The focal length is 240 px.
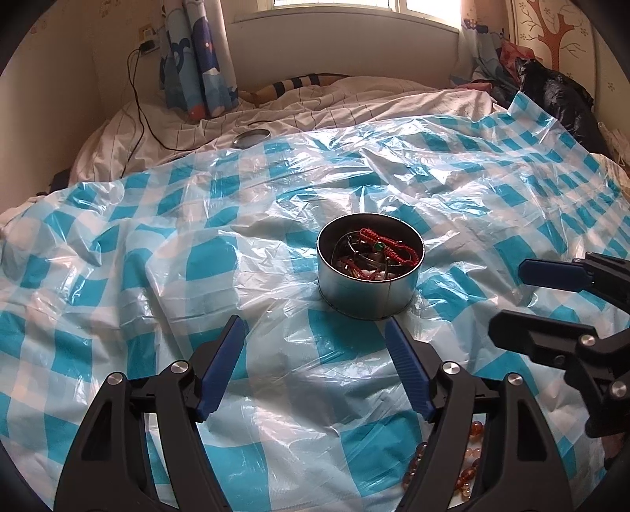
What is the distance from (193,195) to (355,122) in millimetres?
454

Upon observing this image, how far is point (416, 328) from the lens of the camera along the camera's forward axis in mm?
186

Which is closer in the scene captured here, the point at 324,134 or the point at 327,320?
the point at 327,320

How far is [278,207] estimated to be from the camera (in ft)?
0.987

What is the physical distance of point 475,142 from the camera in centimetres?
45.3

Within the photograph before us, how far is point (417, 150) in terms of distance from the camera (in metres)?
0.412

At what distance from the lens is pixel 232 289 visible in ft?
0.687

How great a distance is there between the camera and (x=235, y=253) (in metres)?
0.240

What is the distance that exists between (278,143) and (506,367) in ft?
1.827

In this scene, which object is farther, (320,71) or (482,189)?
(320,71)

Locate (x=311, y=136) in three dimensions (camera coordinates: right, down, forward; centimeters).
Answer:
(-0.4, -28.3, 52.5)

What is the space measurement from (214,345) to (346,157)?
415 mm

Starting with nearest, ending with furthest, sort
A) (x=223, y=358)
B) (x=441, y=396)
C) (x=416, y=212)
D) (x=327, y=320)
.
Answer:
(x=441, y=396) → (x=223, y=358) → (x=327, y=320) → (x=416, y=212)

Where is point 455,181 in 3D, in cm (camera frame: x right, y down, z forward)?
(23.4, -12.2, 33.5)

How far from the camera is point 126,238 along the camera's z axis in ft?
0.868

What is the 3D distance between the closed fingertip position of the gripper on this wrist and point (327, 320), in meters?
0.072

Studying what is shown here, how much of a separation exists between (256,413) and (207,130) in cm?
72.6

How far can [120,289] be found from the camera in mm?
209

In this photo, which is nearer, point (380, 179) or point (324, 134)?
point (380, 179)

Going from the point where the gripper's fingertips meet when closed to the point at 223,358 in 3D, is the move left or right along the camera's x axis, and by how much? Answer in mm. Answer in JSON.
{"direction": "left", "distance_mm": 37}

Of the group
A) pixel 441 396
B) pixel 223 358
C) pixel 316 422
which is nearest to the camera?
pixel 441 396

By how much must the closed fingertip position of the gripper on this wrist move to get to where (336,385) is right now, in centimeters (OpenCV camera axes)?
(1.6, 5.4, 2.0)

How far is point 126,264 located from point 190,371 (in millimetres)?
233

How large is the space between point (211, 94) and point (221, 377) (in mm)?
819

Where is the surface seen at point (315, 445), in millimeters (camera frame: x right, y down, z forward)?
(2, 129, 129)

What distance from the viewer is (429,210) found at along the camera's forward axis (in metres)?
0.272

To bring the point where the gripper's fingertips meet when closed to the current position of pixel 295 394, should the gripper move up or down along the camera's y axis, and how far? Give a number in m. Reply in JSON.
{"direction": "down", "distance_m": 0.064}
